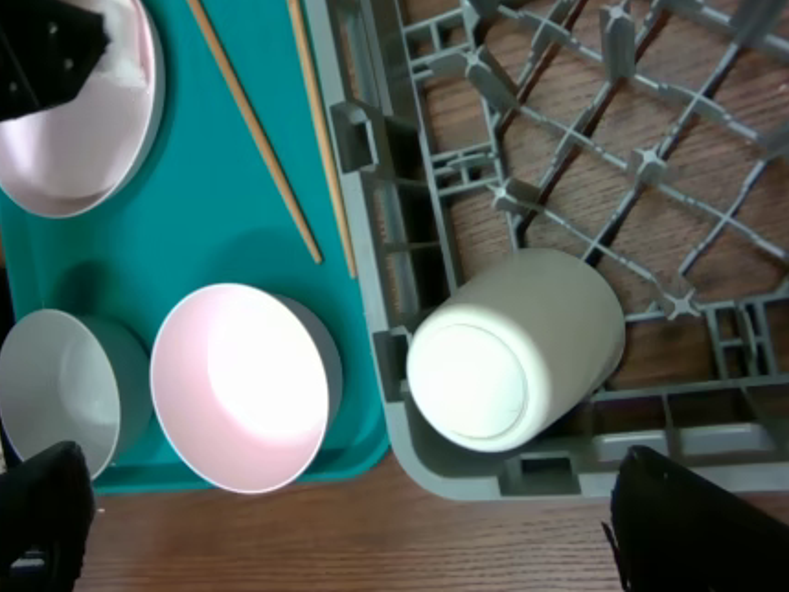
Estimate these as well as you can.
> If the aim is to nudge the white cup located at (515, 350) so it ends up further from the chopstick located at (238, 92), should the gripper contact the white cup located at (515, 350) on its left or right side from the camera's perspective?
left
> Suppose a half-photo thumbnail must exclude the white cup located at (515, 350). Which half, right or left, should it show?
left
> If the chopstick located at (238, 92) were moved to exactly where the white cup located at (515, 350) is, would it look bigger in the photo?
yes
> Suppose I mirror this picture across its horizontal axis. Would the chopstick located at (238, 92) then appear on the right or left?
left
